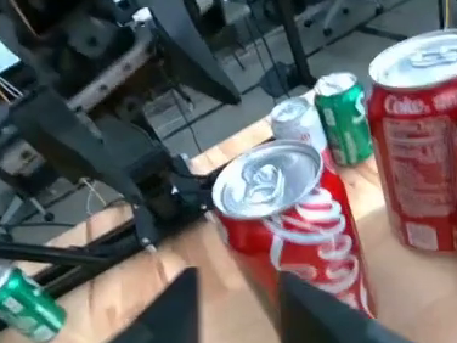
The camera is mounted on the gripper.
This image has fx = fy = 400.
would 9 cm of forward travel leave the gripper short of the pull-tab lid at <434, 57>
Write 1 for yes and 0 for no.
1
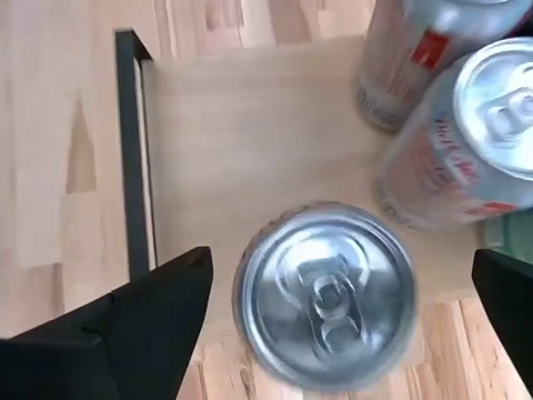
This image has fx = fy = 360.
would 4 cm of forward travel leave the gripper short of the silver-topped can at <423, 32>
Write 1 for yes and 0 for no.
1
